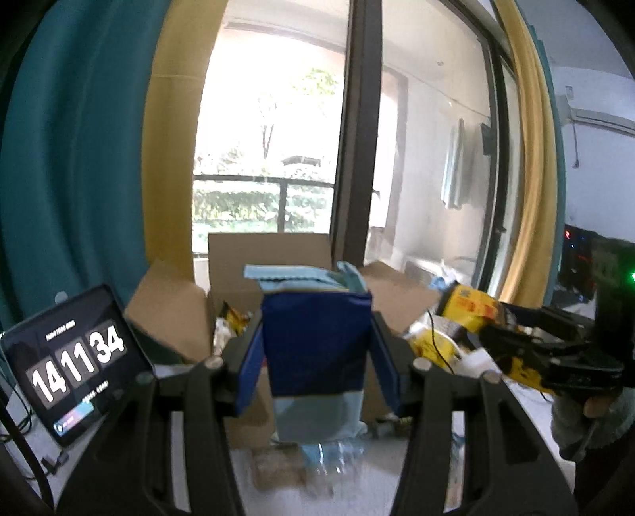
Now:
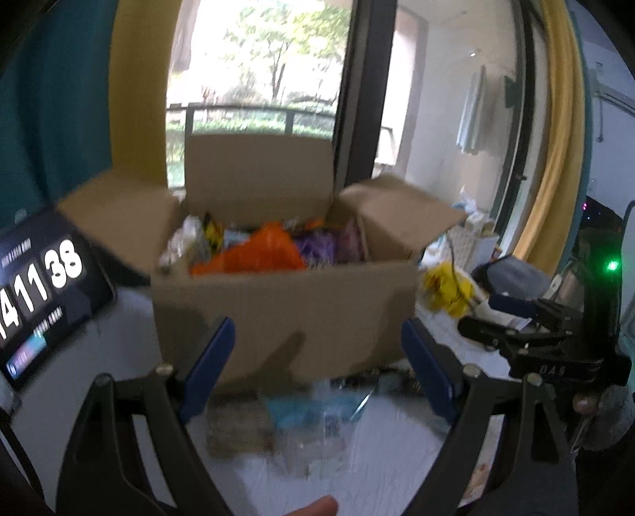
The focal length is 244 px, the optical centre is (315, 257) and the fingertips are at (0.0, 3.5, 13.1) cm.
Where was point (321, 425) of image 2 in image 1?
[340, 459]
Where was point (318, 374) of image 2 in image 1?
[332, 427]
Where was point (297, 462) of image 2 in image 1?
[324, 487]
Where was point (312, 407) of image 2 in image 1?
[333, 447]
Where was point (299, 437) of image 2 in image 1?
[325, 468]
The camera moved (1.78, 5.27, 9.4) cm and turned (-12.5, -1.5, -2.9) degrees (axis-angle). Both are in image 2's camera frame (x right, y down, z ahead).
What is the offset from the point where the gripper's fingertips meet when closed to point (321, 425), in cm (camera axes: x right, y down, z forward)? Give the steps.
In image 1: (340, 459)
Lens distortion: too large to triangulate
Depth by eye ≈ 14.3 cm
Right of the camera ≈ 0.4 cm
Down from the camera ≈ 12.0 cm
Offset = (right, down, depth) − fingertips = (0.4, 12.0, 14.3) − (0.0, 3.5, 13.1) = (0.4, 8.5, 1.2) cm
Would closing now pinch that exact spot? no
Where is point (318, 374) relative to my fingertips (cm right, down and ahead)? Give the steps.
In image 1: (332, 427)
Lens distortion: too large to triangulate
Depth by eye ≈ 21.8 cm
Right of the camera ≈ 0.3 cm
Down from the camera ≈ 11.4 cm
Offset = (right, down, depth) − fingertips = (0.3, 11.4, 21.8) − (0.0, 3.5, 13.1) = (0.3, 7.9, 8.7) cm
Would closing now pinch that exact spot? no
